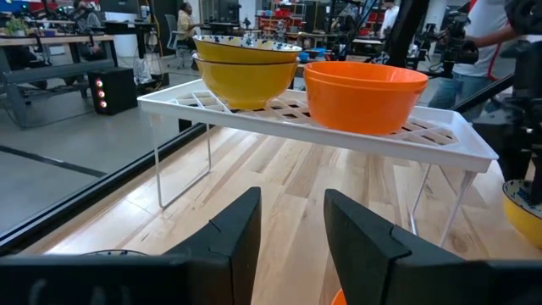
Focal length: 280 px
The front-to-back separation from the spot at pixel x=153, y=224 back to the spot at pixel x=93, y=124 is 2.57 meters.
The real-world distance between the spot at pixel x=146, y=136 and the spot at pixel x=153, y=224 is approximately 2.60 meters.
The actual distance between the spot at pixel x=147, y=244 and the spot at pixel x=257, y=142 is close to 0.32 meters.
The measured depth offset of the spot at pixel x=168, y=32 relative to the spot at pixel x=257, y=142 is 3.30 meters.
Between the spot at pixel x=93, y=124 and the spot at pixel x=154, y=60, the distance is 1.34 meters.
